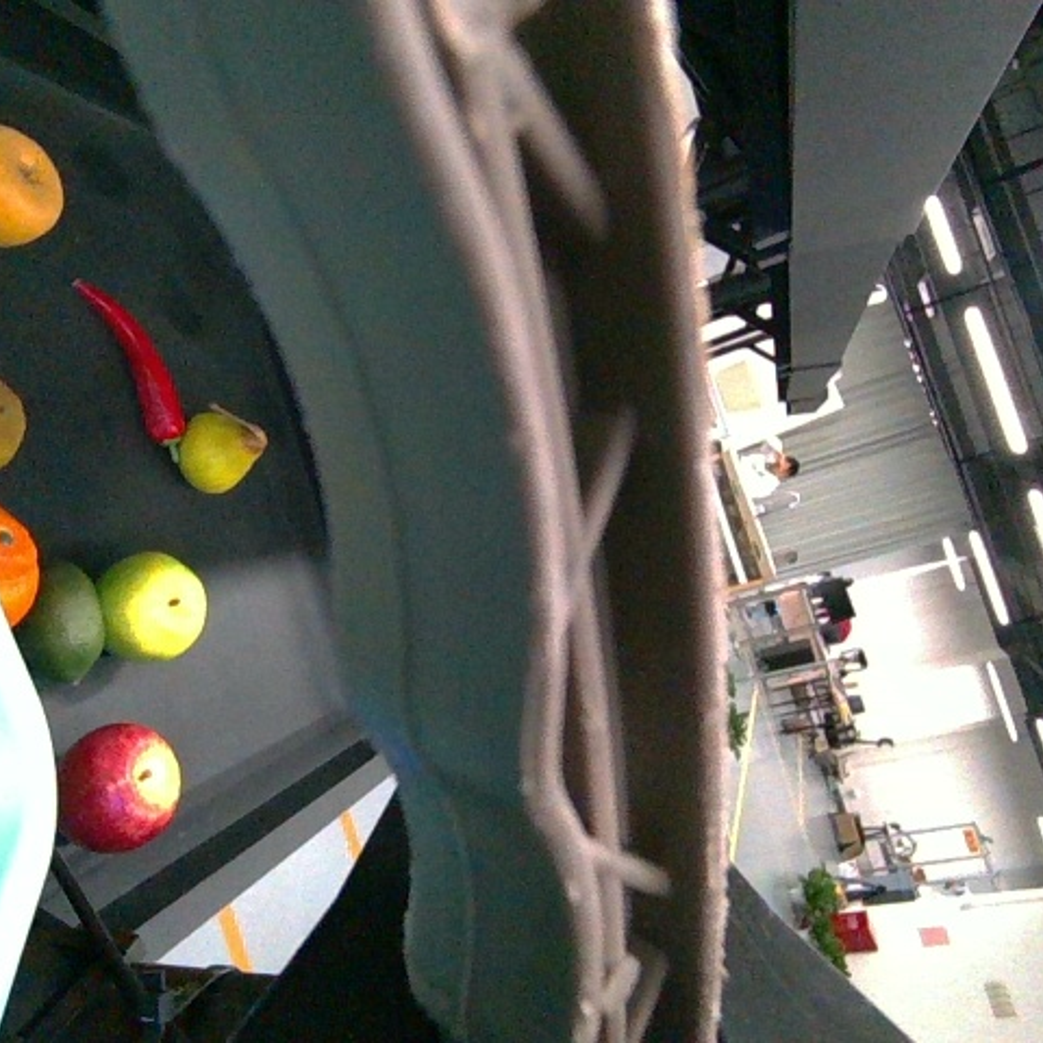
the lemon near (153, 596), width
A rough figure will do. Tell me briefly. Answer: Close to 7 centimetres.
